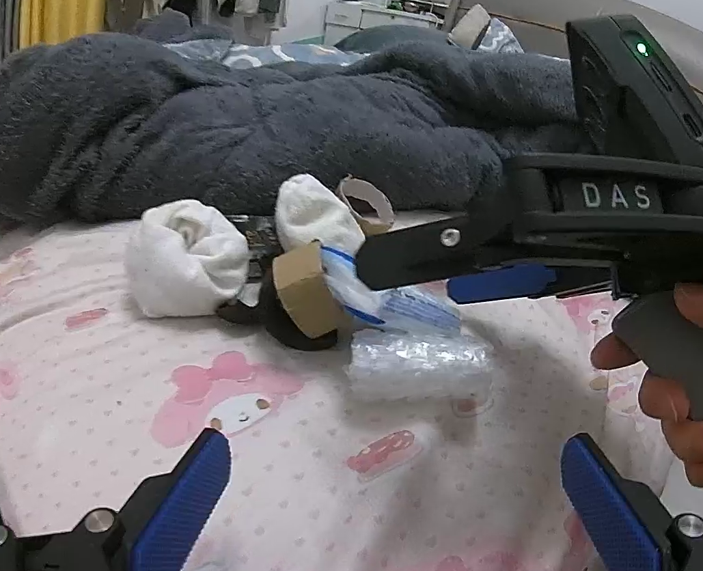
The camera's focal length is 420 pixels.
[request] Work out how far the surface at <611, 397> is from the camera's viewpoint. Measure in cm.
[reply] 21.6
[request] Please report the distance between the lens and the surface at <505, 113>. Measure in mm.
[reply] 410
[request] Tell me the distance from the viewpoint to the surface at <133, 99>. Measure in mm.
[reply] 273
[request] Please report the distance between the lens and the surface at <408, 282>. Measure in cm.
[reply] 13.4
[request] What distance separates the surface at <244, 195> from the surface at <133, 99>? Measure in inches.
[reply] 4.9
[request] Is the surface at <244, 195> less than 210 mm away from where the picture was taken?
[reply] No
